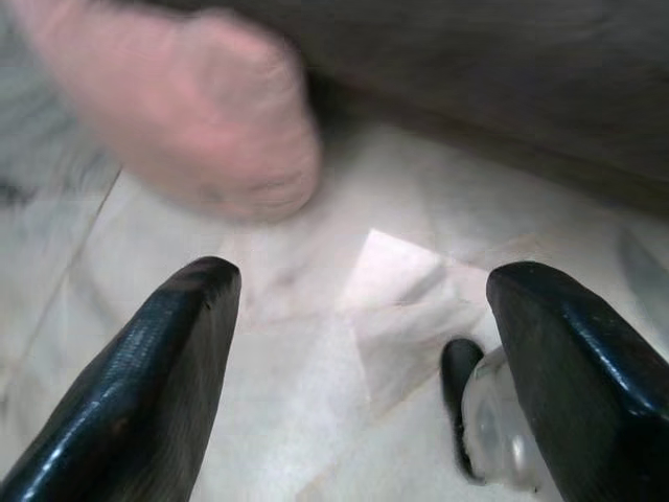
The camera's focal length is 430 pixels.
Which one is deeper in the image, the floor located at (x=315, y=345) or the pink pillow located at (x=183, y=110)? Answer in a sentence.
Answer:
The floor is further away.
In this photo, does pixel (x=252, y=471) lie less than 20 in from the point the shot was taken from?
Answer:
No
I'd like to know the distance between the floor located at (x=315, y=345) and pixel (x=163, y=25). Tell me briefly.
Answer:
approx 18 in
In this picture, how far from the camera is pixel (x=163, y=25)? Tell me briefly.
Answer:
Approximately 17 in.
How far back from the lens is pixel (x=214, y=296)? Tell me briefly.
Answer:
3 in.
